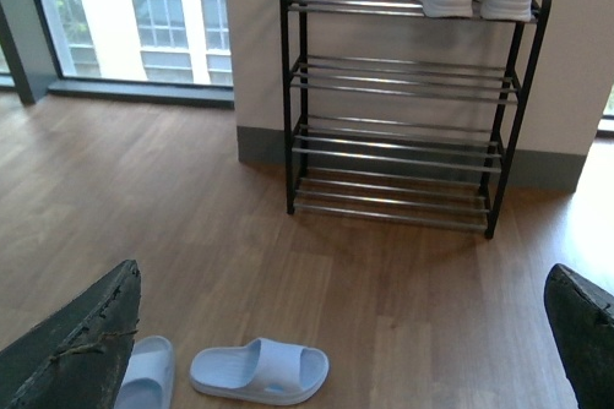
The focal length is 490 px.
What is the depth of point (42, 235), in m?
1.097
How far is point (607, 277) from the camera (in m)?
0.982
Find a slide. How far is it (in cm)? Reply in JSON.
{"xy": [261, 371], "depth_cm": 76.6}
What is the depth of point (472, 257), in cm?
102.7
